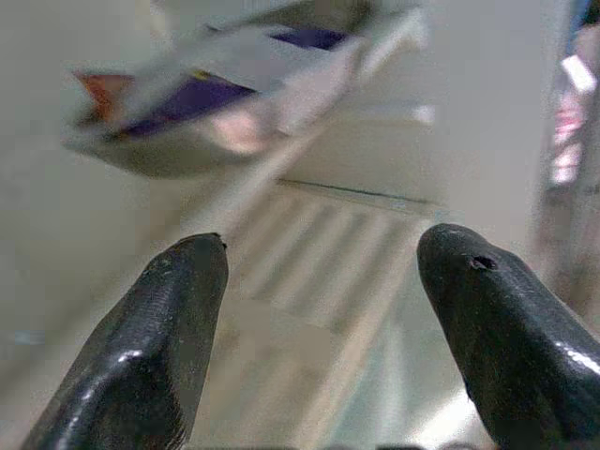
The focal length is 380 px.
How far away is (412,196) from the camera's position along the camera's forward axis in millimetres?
378

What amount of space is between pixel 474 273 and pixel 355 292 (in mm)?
219

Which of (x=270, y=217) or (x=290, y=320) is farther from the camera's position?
(x=270, y=217)

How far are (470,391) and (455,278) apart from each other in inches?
0.90

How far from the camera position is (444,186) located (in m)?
0.352

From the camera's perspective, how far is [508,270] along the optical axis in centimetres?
6.9

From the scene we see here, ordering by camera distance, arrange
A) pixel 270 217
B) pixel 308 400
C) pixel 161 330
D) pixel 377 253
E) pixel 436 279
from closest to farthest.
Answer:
pixel 161 330 → pixel 436 279 → pixel 308 400 → pixel 377 253 → pixel 270 217

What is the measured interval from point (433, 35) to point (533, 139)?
110mm

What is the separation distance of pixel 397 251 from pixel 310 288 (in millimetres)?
76

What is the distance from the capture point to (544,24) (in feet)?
0.774

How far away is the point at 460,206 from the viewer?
35.9 centimetres

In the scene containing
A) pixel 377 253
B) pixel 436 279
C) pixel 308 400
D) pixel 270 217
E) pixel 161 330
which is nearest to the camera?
pixel 161 330

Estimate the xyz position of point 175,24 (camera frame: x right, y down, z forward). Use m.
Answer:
(-0.128, -0.199, 0.377)

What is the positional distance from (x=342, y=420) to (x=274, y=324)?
81 millimetres

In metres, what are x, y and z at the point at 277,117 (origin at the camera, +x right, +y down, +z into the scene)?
(-0.009, -0.037, 0.134)

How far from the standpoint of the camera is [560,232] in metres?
0.330

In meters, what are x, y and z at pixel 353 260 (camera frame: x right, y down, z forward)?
(0.041, 0.030, 0.311)

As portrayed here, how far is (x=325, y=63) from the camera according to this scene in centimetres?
13.4

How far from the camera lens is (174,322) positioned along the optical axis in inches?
2.49

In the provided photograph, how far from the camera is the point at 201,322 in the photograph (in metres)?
0.079

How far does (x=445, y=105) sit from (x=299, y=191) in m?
0.162

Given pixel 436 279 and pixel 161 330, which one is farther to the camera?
pixel 436 279

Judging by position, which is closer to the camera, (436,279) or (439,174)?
(436,279)
